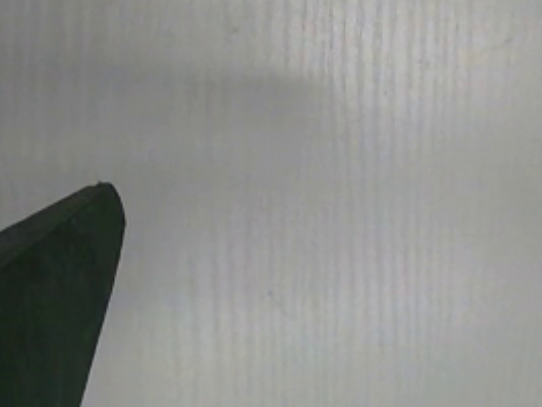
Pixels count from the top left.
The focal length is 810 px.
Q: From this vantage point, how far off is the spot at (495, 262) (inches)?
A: About 10.5 in from the camera.
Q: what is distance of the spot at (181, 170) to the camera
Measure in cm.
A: That's 23.9 cm.
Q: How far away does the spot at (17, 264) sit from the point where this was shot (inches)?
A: Close to 4.4 in.
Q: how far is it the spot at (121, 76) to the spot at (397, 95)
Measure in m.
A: They're about 0.082 m apart.
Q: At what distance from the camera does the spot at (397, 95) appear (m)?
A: About 0.244 m from the camera.
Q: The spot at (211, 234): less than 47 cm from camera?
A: yep
